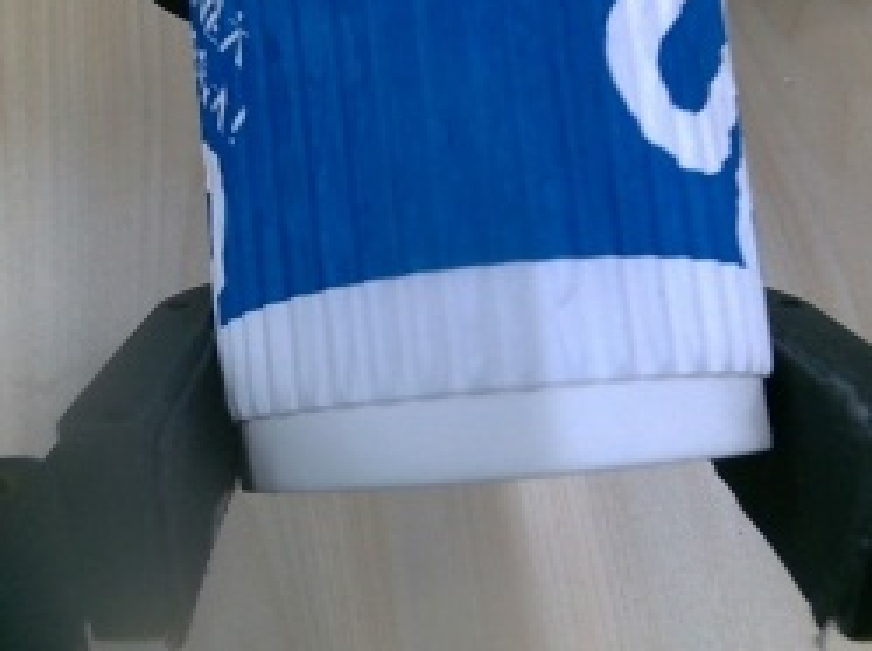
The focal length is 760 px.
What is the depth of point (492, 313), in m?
0.064
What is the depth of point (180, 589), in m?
0.073
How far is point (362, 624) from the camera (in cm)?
17.6
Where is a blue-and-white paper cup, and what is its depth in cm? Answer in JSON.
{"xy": [492, 313], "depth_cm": 6.4}
